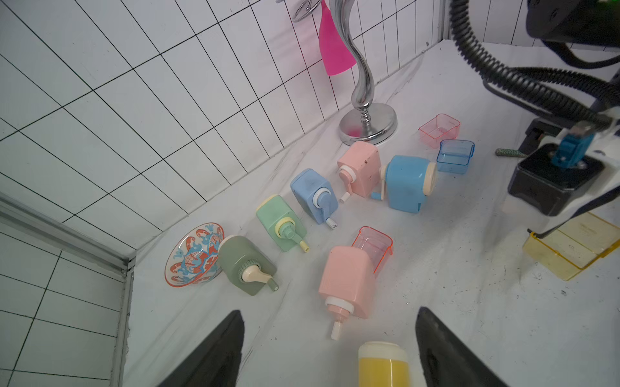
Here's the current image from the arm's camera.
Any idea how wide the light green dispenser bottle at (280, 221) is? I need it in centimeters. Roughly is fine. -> 5 cm
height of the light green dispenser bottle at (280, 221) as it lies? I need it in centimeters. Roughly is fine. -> 8 cm
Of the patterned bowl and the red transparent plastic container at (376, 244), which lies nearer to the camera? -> the red transparent plastic container
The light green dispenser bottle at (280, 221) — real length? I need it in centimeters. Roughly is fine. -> 9 cm
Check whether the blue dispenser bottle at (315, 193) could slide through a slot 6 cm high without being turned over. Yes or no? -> no
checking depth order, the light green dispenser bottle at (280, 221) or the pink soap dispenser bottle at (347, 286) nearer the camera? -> the pink soap dispenser bottle
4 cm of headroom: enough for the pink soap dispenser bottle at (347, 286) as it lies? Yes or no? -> no
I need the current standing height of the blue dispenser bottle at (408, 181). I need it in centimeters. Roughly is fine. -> 8 cm
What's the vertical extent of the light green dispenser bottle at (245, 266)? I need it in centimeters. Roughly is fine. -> 8 cm
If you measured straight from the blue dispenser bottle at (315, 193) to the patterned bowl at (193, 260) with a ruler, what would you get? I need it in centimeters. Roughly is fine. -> 28 cm
